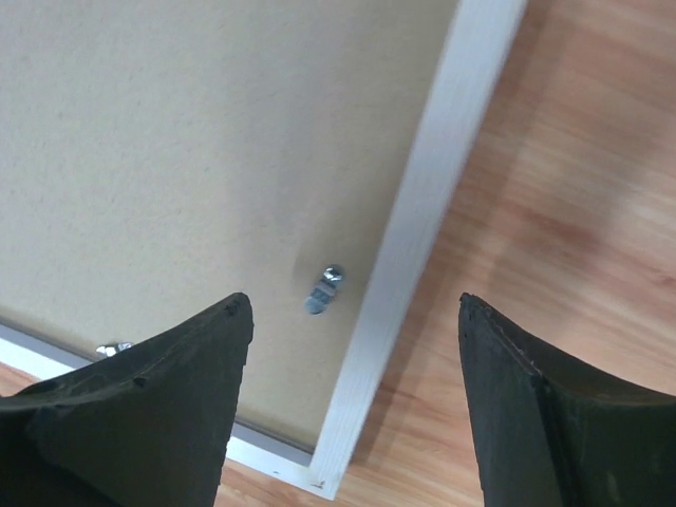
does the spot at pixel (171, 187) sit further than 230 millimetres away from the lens no
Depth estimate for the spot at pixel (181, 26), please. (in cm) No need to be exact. about 15 centimetres
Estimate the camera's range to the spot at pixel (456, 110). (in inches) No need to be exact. about 5 inches
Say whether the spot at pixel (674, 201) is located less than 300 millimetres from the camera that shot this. yes
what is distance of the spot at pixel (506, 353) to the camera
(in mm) about 90 millimetres
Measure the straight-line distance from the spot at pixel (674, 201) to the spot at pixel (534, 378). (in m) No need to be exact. about 0.10 metres
